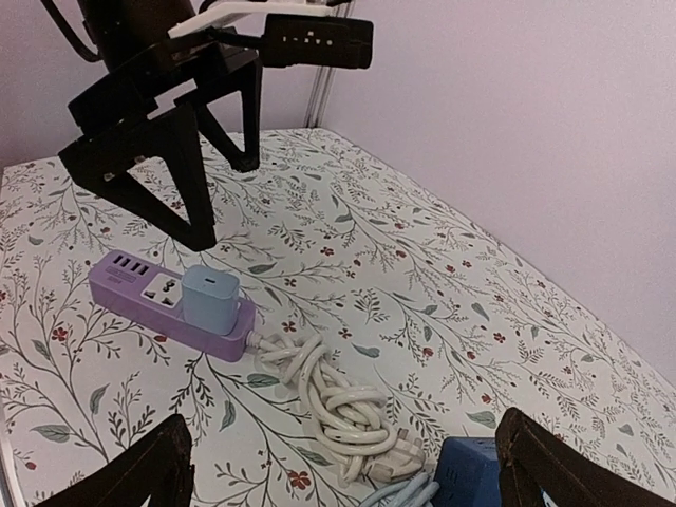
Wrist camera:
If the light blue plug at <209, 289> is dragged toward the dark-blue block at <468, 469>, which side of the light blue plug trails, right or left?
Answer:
left
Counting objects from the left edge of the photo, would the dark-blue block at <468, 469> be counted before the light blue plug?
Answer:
no
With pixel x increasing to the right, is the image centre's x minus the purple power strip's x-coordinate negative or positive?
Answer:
positive
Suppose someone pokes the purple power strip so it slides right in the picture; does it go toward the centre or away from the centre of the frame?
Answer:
toward the centre
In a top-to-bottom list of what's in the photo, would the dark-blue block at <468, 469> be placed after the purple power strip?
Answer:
yes
